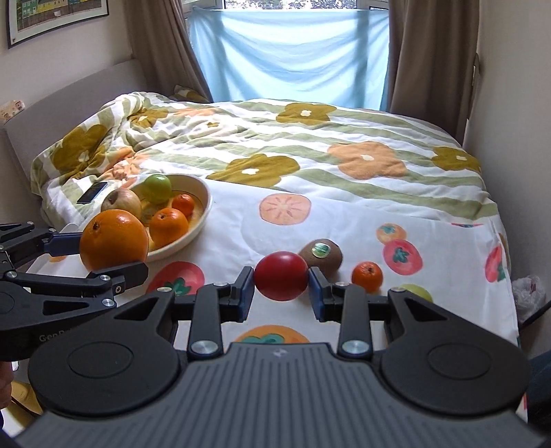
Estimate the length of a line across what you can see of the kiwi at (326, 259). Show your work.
Actual size ≈ 4.6 cm
Opposite edges: (309, 242), (337, 270)
Size in the image = √((337 - 309)² + (270 - 242)²) = 40 px
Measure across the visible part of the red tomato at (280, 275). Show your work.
Actual size ≈ 2.7 cm
Opposite edges: (280, 251), (280, 301)
Size in the image = 301 - 251 = 50 px
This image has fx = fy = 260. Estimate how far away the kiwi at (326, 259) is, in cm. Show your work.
Distance = focal length · actual size / size in the image = 260 · 4.6 / 40 = 29.9 cm
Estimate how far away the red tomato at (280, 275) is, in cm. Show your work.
Distance = focal length · actual size / size in the image = 260 · 2.7 / 50 = 14.0 cm
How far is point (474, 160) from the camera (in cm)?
81.0
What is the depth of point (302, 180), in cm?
74.7
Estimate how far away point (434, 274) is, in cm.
28.7
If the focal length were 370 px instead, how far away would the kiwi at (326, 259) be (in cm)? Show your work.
Distance = focal length · actual size / size in the image = 370 · 4.6 / 40 = 42.5 cm
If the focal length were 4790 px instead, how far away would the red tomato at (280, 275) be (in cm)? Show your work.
Distance = focal length · actual size / size in the image = 4790 · 2.7 / 50 = 258.7 cm
